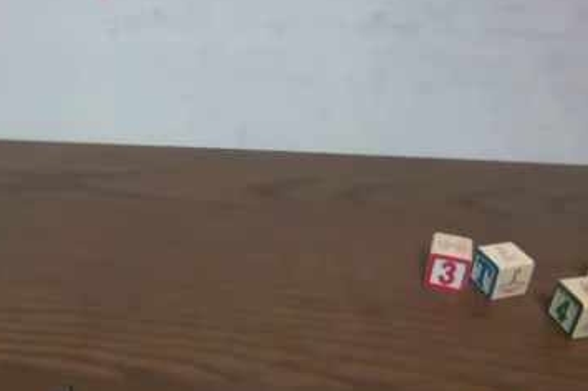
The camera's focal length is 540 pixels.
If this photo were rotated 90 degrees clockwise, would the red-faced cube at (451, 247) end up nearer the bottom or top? Bottom.
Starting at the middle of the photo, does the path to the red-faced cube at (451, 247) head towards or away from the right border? Towards.
